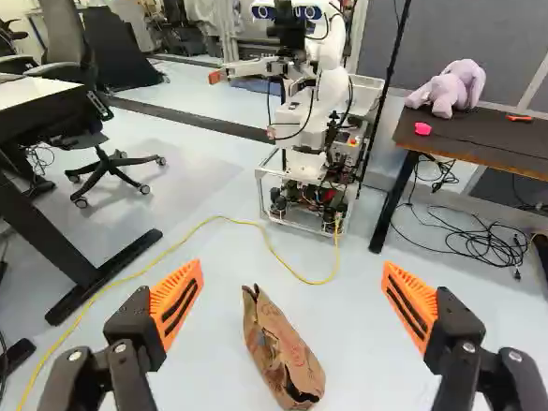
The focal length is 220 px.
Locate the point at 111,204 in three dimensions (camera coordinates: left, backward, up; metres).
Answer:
(1.106, -1.613, 0.001)

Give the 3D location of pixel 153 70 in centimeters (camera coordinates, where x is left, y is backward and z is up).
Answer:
(186.3, -374.0, 208.4)

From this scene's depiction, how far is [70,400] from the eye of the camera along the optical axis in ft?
0.28

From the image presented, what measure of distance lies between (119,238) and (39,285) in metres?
0.39

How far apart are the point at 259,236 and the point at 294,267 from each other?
11.54 inches

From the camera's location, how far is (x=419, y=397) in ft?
2.30

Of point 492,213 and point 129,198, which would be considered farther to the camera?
point 129,198

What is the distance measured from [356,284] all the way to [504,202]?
1.10m

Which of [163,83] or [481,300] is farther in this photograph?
[163,83]

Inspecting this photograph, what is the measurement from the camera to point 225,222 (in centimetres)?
142.4

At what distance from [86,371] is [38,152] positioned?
3.09 meters

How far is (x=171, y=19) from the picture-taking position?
5.44 m

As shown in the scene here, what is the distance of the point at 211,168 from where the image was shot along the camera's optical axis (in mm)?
1918

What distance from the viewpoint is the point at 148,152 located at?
85.13 inches

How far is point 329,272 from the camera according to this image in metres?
1.11

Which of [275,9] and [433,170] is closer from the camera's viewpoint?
[275,9]

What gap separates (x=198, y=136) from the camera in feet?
7.87
